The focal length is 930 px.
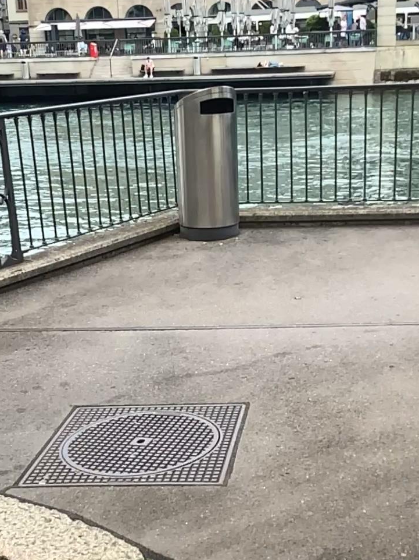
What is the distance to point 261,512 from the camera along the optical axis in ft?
10.1

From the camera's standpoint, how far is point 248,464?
3.45 meters

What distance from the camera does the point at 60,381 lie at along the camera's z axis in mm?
4421

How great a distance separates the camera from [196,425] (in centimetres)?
383

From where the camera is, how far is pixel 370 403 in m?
3.91
